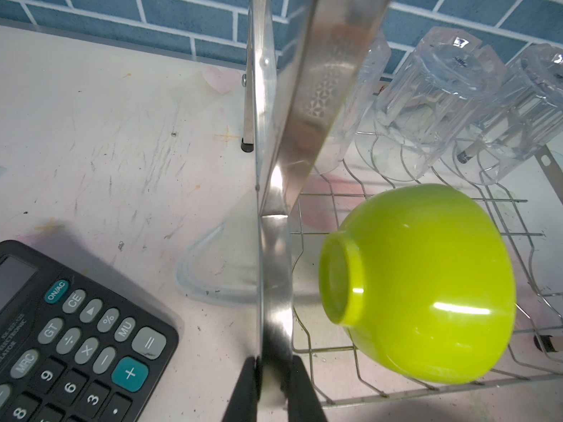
- With a left-right mirroring error, which side of the gripper would the black calculator at (50, 351) show up on in the camera image, left or right?
- Right.
- If I push the black calculator at (50, 351) from its right side, will it move toward the centre or away from the centre of the photo?
- Away from the centre.
